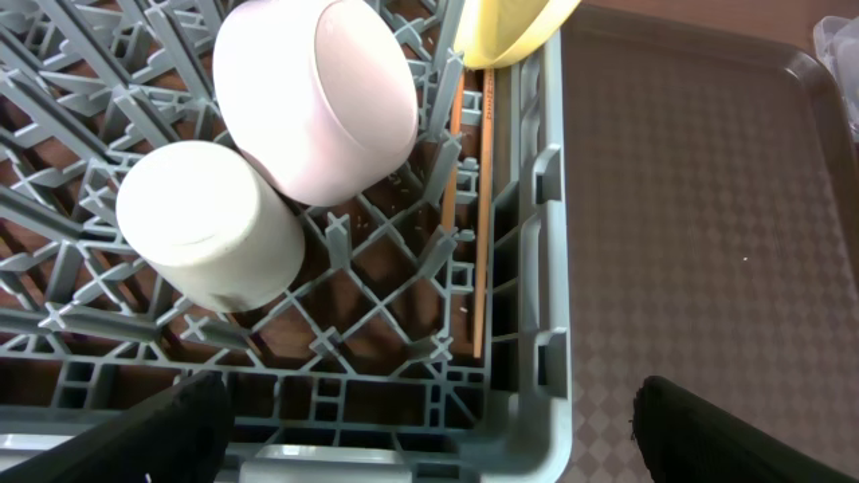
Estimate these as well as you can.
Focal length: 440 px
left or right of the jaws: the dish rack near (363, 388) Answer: Should be left.
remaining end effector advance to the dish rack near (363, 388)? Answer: About 12.7 cm along the axis.
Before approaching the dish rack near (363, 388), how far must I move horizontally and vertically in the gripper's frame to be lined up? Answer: It's 4.2 cm to the left and 12.4 cm down.
